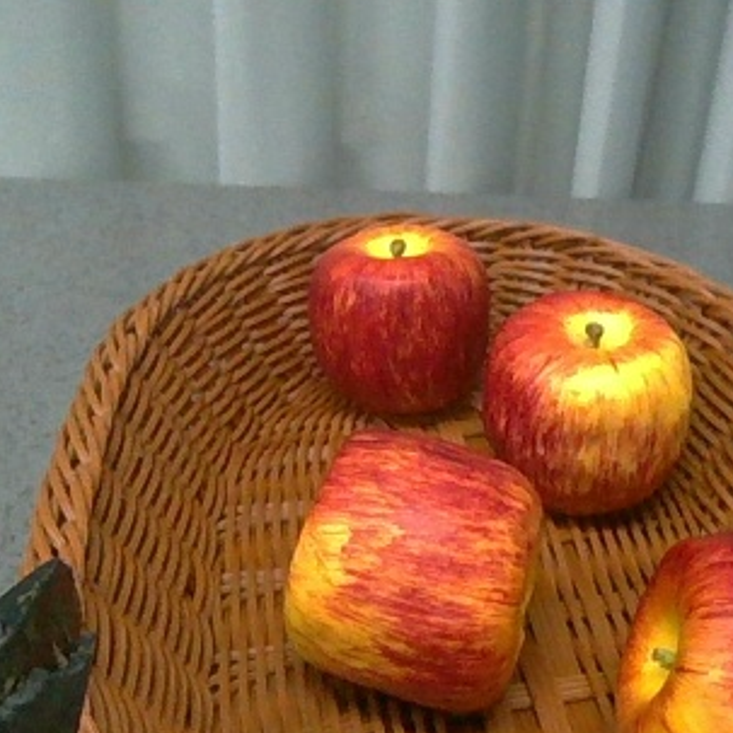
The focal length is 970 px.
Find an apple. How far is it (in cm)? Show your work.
Location: (414, 567)
Edge pixels: (378, 689), (460, 444)
Apparent size = sqrt((460 - 378)^2 + (689 - 444)^2) = 258 px
Real size ≈ 6.5 cm
Depth = focal length * real size / apparent size = 970 * 6.5 / 258 = 24.4 cm
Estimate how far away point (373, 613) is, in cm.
22.3
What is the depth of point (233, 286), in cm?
38.8
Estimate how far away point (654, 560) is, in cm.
31.6
